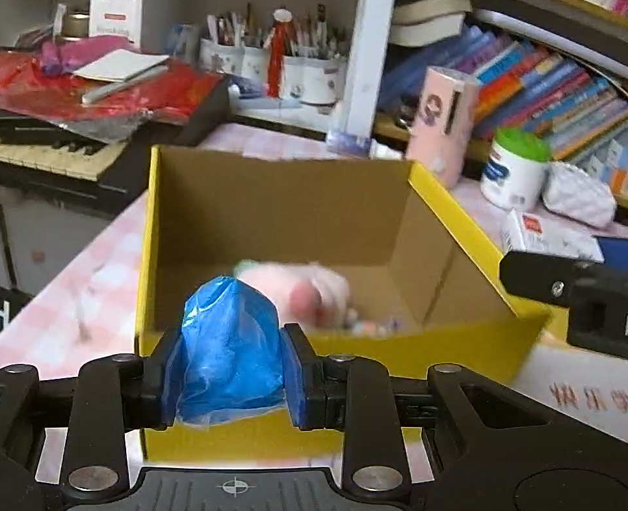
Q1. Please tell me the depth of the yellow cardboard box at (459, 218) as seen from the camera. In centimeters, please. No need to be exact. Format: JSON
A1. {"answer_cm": 37}

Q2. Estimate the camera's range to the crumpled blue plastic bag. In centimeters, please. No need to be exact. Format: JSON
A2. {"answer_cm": 13}

